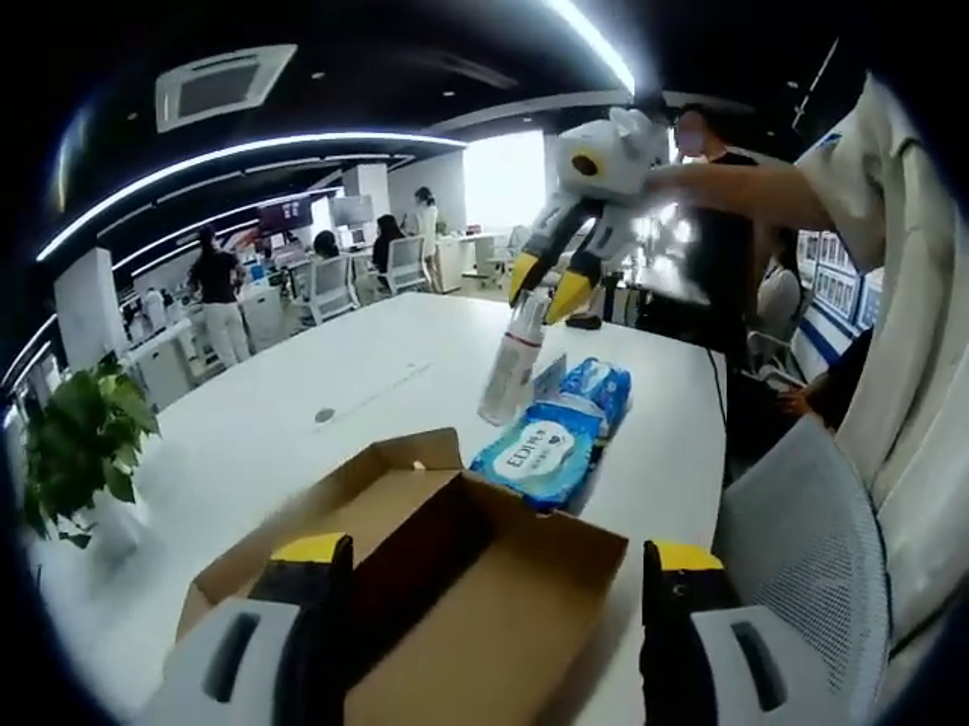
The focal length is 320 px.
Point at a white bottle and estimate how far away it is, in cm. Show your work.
Position in the image: (509, 378)
Opposite edges: (494, 424), (537, 295)
Span in the image = √((537 − 494)² + (424 − 295)²) = 136 px
Physical span ≈ 11.9 cm
Distance = focal length × physical span ÷ span in the image = 320 × 11.9 ÷ 136 = 28.0 cm
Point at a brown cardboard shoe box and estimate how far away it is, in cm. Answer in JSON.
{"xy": [479, 590], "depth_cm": 25.5}
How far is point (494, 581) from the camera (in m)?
0.263
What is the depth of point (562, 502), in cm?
30.6
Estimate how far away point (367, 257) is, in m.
3.076
